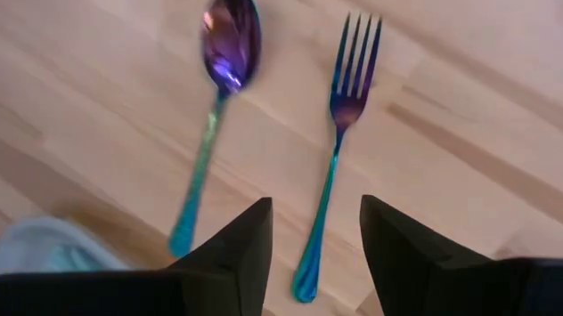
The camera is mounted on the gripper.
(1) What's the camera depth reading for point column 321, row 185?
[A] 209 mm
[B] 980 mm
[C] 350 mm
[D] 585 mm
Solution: [A]
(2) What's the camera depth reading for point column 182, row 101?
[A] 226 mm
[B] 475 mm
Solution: [A]
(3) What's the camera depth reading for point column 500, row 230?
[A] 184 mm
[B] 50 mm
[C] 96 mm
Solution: [A]
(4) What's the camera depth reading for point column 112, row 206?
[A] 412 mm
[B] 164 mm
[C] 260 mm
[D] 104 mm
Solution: [C]
